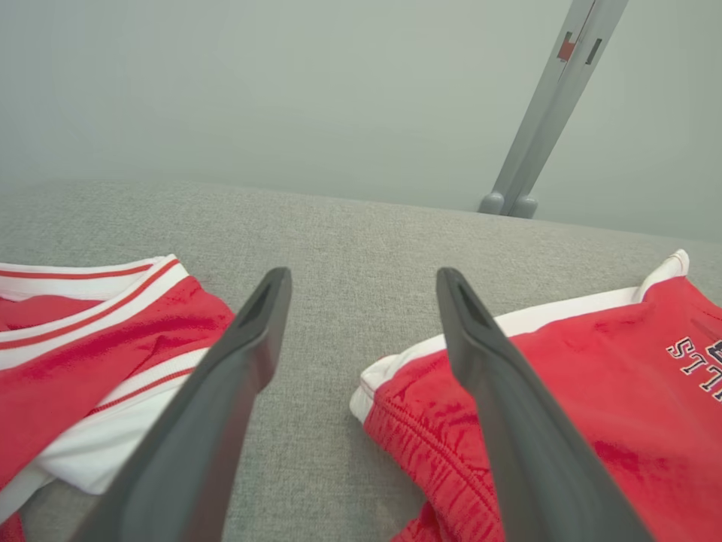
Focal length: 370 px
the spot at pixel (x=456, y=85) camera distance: 53.6cm.
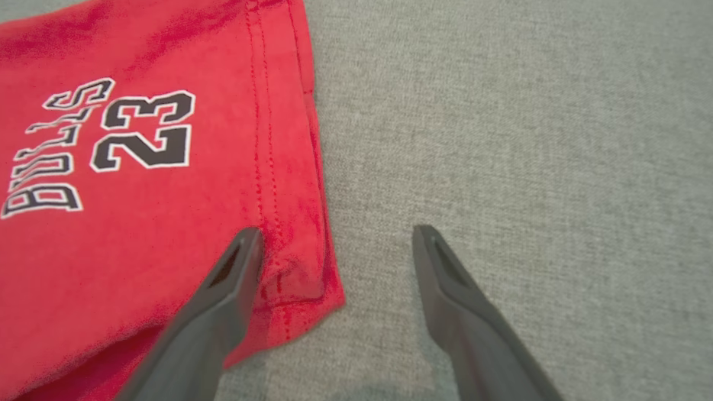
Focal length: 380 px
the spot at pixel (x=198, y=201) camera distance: 10.9cm.
